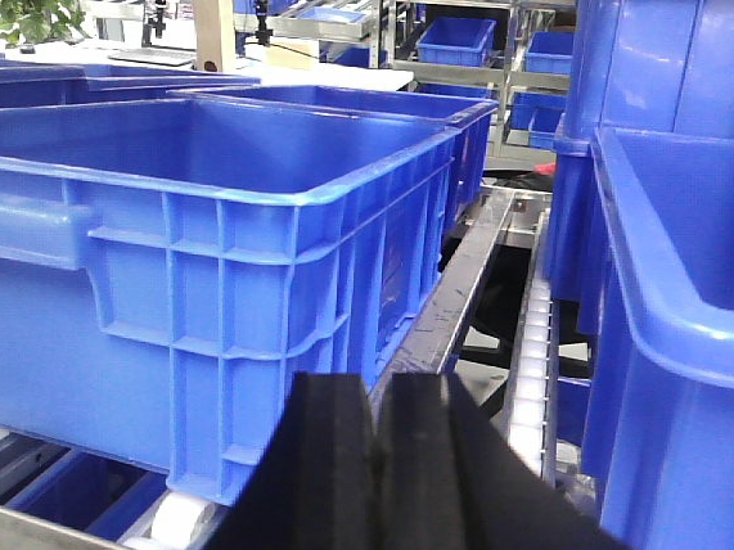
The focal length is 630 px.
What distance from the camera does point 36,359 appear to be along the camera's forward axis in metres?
0.330

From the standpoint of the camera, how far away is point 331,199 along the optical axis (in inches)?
10.93

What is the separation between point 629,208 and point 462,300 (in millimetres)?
293

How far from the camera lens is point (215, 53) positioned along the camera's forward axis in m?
1.675

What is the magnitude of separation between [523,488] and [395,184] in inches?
12.98

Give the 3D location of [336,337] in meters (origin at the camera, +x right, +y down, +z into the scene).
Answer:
(-0.016, 0.033, 0.339)

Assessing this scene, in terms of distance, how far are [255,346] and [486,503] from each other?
0.221m

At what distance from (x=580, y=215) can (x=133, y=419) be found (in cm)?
45.9

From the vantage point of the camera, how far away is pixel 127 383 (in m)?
0.315

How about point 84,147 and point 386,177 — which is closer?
point 386,177

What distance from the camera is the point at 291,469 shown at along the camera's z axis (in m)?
0.086

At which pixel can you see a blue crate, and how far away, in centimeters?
[210, 280], 27.8 centimeters

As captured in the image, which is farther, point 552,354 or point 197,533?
point 552,354

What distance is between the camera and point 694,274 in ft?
1.885

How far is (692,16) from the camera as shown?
531 millimetres

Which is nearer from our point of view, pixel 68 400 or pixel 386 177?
pixel 68 400

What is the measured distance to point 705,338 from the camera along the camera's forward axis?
0.168m

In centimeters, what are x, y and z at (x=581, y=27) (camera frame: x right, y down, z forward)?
(20.5, -23.7, 59.8)
